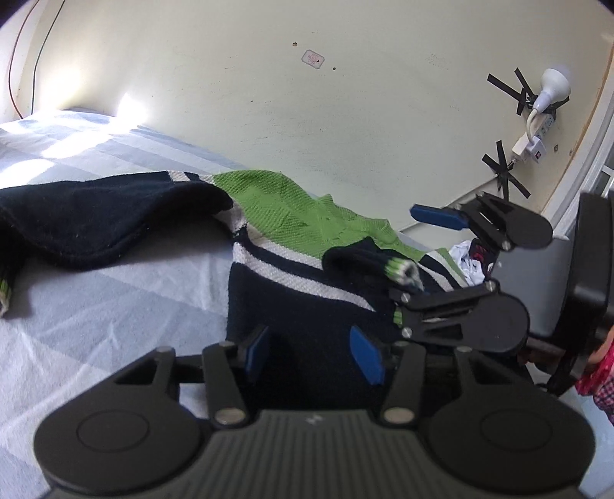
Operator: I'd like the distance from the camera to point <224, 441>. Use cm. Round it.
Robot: 5 cm
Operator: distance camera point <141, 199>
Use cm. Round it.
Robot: 19 cm
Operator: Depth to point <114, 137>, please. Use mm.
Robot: 305 mm
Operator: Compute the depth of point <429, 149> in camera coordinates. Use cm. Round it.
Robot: 52 cm
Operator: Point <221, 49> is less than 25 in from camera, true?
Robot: Yes
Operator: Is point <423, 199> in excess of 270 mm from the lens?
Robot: Yes
